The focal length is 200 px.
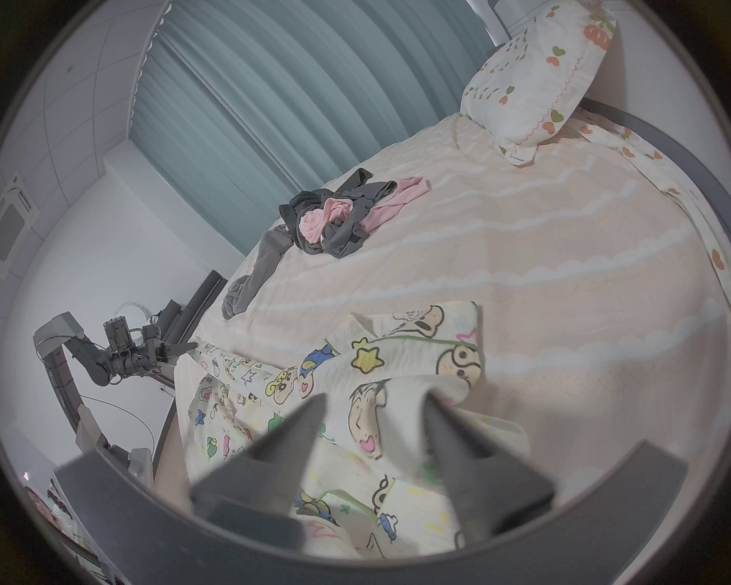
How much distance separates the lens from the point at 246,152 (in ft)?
4.230

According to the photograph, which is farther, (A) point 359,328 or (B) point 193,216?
(B) point 193,216

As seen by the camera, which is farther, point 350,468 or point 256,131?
point 256,131

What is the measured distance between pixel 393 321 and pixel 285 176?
1739 millimetres

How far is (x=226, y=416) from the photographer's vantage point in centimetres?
23.2

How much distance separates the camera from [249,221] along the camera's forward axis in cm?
195.7

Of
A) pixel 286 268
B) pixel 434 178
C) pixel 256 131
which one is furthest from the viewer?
pixel 256 131

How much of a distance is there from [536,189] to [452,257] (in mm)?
150

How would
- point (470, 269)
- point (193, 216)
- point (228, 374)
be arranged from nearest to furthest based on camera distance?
point (470, 269) → point (228, 374) → point (193, 216)

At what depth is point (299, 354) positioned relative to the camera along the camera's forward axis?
246 mm

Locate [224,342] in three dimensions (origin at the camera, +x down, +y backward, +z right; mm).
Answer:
(139, -476, -398)

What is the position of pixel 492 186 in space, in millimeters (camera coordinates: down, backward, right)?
(-151, -229, 180)

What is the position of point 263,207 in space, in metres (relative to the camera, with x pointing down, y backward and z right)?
(-0.859, -1.754, -1.021)

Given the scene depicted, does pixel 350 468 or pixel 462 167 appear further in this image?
pixel 462 167

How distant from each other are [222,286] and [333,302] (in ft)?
8.901

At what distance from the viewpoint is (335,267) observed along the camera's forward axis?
33.3 centimetres

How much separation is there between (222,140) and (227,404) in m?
2.046

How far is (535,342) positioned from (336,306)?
220 mm

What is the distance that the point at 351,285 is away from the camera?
27.4 cm

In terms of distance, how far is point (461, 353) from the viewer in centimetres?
12.3

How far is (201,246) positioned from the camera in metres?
2.080

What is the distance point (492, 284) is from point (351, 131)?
1411 millimetres

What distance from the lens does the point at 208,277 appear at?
2.145 meters
